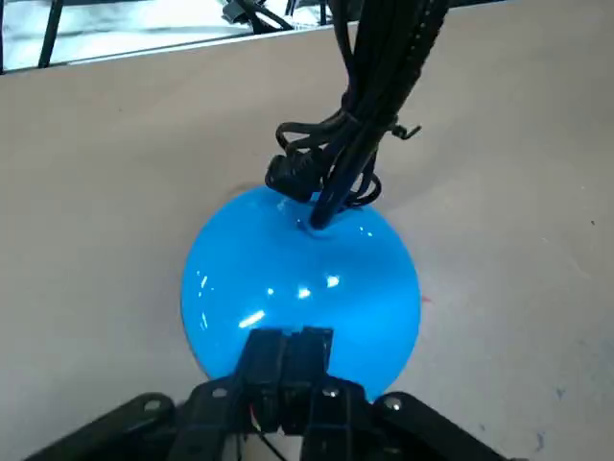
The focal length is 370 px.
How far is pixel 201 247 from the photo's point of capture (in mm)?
209

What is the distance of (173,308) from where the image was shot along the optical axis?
203mm

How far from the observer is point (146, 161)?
23.2 cm

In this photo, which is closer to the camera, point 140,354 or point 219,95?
point 140,354

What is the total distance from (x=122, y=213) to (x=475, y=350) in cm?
23.0

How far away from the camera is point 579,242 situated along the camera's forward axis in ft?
0.927

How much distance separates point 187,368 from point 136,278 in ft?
0.187

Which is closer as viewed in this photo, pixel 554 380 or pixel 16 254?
pixel 16 254

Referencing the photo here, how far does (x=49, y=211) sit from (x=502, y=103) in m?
0.353

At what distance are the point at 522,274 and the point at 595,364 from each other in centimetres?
7.2

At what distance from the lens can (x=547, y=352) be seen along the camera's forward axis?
0.240 meters

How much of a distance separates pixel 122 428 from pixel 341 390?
0.179 feet

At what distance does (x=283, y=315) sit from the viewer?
206mm

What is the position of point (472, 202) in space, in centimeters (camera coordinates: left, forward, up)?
(-12.1, 27.6, 2.4)

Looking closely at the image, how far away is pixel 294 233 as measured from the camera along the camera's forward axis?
0.215 metres

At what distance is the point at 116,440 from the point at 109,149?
0.195 metres

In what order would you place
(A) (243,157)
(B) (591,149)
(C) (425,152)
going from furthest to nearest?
(B) (591,149), (C) (425,152), (A) (243,157)

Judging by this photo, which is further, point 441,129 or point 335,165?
point 441,129

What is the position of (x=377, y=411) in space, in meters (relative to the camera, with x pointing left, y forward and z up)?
(-0.017, 0.093, -0.044)

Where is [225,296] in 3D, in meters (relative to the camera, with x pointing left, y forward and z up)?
(0.046, 0.201, -0.034)

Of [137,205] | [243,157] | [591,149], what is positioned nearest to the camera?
[137,205]

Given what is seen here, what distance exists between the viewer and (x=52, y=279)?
0.195 m

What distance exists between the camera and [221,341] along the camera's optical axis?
19.2cm
